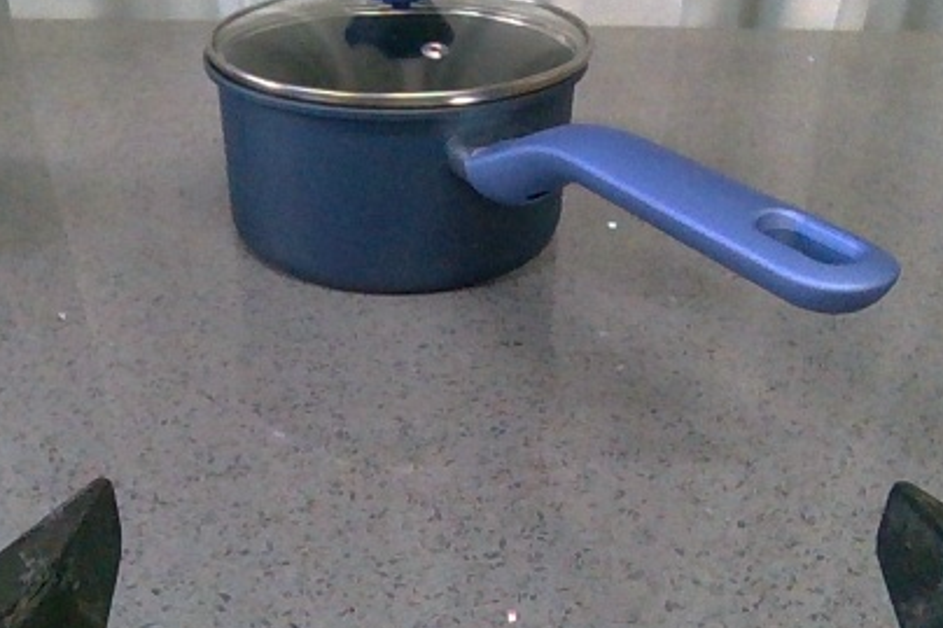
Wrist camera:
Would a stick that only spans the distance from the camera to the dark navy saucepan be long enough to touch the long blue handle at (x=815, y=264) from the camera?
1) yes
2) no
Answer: 1
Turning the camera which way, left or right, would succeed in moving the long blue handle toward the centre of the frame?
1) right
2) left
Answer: 1
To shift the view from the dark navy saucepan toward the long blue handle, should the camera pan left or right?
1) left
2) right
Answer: 2
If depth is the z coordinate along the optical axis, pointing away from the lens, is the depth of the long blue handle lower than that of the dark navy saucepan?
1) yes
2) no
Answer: 1
